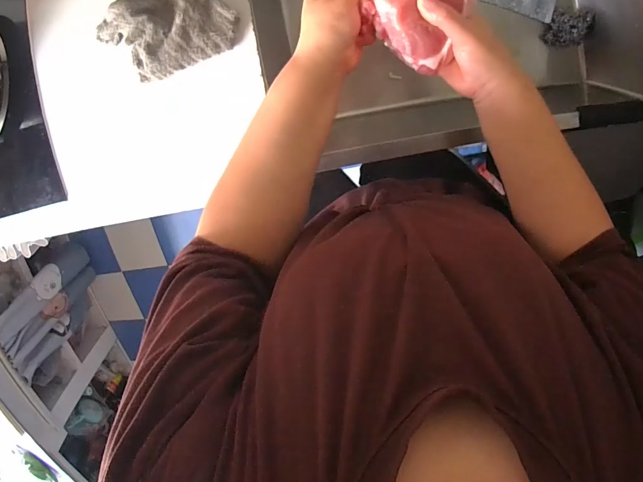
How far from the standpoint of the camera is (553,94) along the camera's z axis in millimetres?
668

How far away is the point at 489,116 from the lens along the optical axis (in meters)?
0.334

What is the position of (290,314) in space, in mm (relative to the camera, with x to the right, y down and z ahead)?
(-20, 47, 248)

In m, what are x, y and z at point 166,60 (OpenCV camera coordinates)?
(-0.191, -0.205, 0.405)

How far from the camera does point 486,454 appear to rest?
0.170 metres

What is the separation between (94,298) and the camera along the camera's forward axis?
1499 millimetres

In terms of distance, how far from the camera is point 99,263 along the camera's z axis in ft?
4.646

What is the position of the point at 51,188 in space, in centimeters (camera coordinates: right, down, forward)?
(-43.3, -6.5, 51.5)

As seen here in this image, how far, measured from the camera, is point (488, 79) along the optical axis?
31.3 centimetres

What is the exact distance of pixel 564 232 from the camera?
0.311 m

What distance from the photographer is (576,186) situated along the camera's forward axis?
31.0 centimetres

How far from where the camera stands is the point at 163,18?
38.2 cm
